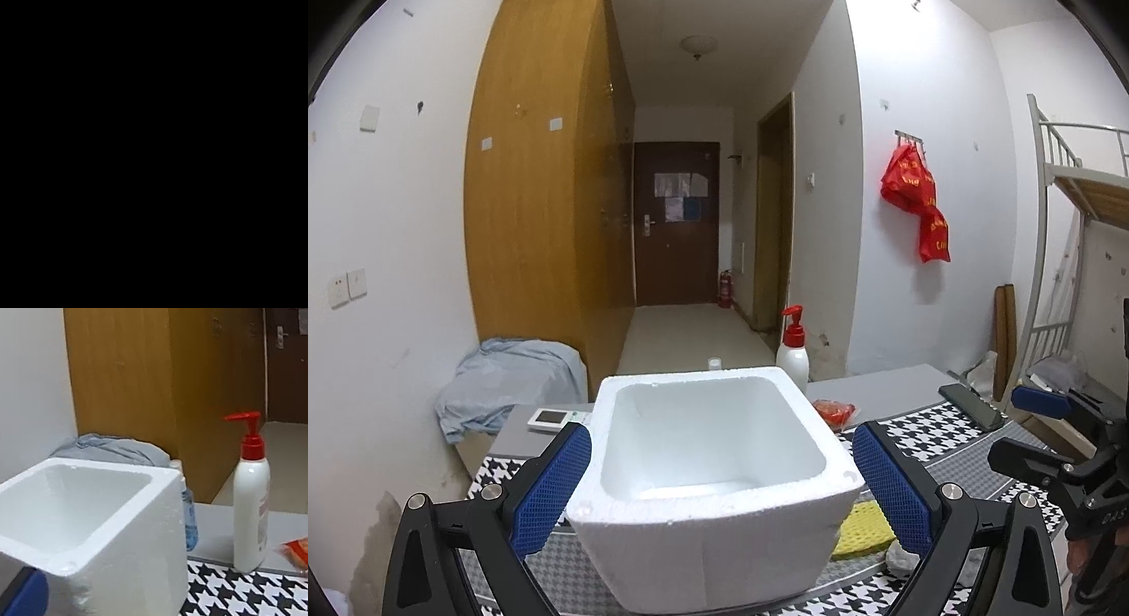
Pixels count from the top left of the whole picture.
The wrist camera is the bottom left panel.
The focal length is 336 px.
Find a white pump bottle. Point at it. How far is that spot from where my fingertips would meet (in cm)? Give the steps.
Where the fingertips would meet: at (189, 566), depth ≈ 12.9 cm
White pump bottle: at (250, 523), depth ≈ 37.7 cm
Forward = object depth - fingertip depth = 37.7 - 12.9 = 24.8 cm
Right of the fingertips ≈ 7.2 cm
Down from the fingertips ≈ 2.0 cm
Distance = sqrt(forward^2 + right^2 + down^2) = sqrt(24.8^2 + 7.2^2 + 2.0^2) = 25.9 cm
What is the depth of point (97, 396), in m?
1.586
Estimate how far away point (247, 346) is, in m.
2.736
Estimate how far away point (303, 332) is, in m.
3.263
